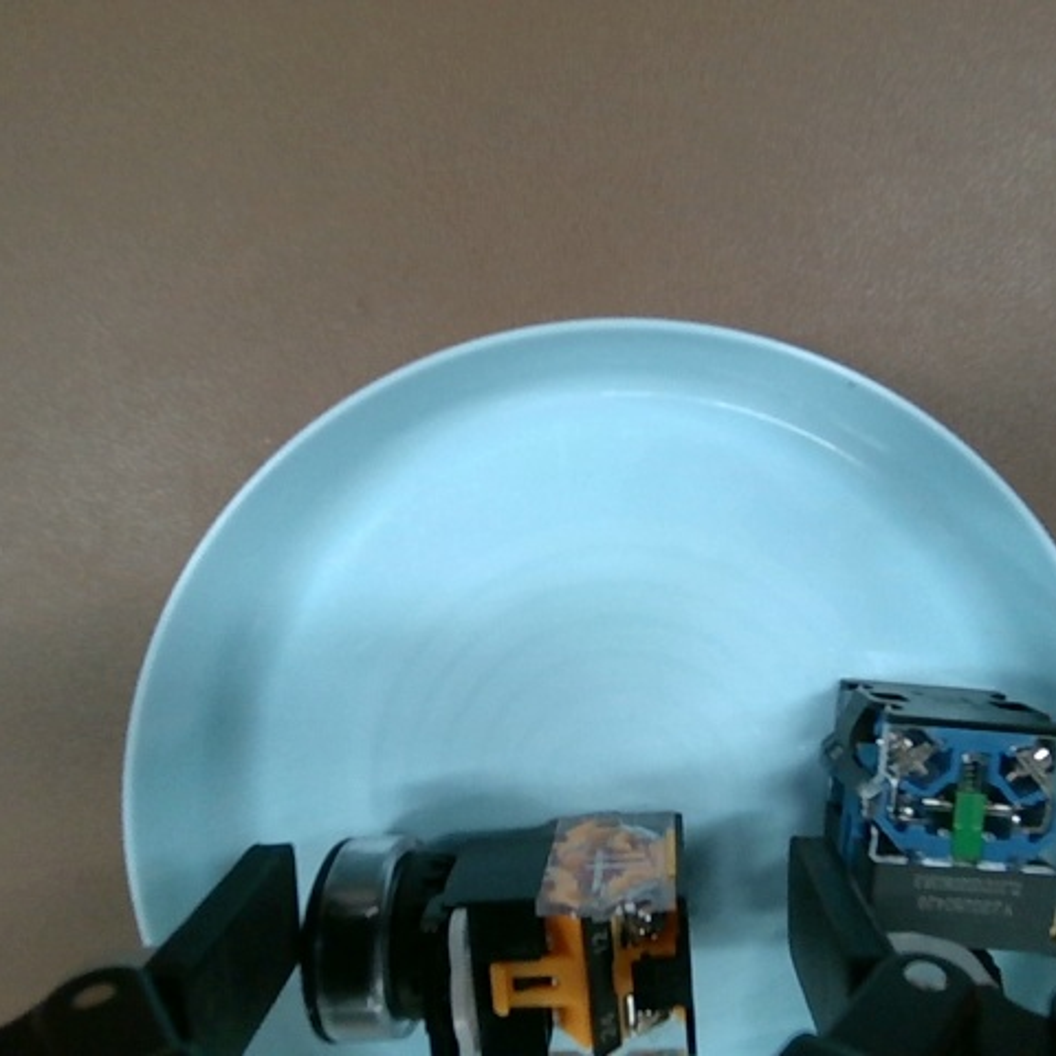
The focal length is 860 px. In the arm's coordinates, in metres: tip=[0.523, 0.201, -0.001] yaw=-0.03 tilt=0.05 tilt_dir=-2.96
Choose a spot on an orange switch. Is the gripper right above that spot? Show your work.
Orange switch: pixel (551, 936)
Spot straight below the gripper: (547, 860)
Offset right in the image ≈ 0.003 m
Offset up in the image ≈ -0.001 m
Image right, in the arm's axes = (cos(yaw), sin(yaw)) = (cos(-0.03), sin(-0.03)) = (1.000, -0.030)
Image up, in the arm's axes = (-sin(yaw), cos(yaw)) = (0.030, 1.000)
Move = offset right * image right + offset up * image up = 0.003 * (1.000, -0.030) + (-0.001) * (0.030, 1.000) = (0.003, -0.001) m
Goal = tip + move = (0.523, 0.201) + (0.003, -0.001) = (0.526, 0.200) m
Length of the move = sqrt(0.003^2 + (-0.001)^2) = 0.003 m
Lined up (within 0.02 m)? 0.003 < 0.02, so yes
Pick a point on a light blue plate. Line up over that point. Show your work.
Light blue plate: pixel (595, 553)
Spot straight below the gripper: (547, 860)
Offset right in the image ≈ 0.010 m
Offset up in the image ≈ 0.058 m
Image right, in the arm's axes = (cos(yaw), sin(yaw)) = (cos(-0.03), sin(-0.03)) = (1.000, -0.030)
Image up, in the arm's axes = (-sin(yaw), cos(yaw)) = (0.030, 1.000)
Move = offset right * image right + offset up * image up = 0.010 * (1.000, -0.030) + 0.058 * (0.030, 1.000) = (0.012, 0.058) m
Goal = tip + move = (0.523, 0.201) + (0.012, 0.058) = (0.535, 0.259) m
Length of the move = sqrt(0.012^2 + 0.058^2) = 0.059 m
Already lined up (within 0.02 m)? 0.059 >= 0.02, so no
